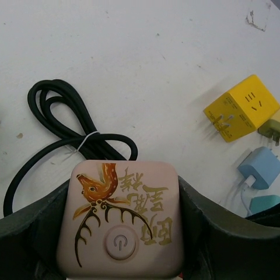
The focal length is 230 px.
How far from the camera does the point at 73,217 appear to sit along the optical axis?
0.083 metres

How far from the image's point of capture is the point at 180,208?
0.103m

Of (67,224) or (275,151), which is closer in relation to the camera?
(67,224)

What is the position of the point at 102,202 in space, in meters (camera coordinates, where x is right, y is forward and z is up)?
(-0.017, 0.102, -0.028)

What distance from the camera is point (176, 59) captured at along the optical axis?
1.133 feet

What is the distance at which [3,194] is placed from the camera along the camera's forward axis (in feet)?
0.750

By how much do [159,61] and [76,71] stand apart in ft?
0.397

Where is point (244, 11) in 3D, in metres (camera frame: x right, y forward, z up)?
(0.198, 0.429, 0.244)

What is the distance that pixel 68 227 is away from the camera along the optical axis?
0.241ft

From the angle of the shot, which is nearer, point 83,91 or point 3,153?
point 3,153

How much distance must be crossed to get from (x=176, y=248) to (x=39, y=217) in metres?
0.054

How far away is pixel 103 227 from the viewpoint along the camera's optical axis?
0.093 m

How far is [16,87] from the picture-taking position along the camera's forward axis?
0.266 m

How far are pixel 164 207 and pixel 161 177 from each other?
1.9cm

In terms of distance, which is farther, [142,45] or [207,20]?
[207,20]

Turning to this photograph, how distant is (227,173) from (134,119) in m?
0.146

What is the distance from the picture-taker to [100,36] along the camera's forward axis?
1.051 ft

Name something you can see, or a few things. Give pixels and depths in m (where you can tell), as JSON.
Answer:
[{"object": "yellow cube adapter", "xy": [243, 108], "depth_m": 0.274}, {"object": "coiled black cable", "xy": [65, 137]}, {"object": "pale power strip", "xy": [124, 195], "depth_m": 0.101}, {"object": "blue charger", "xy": [260, 167], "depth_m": 0.295}]
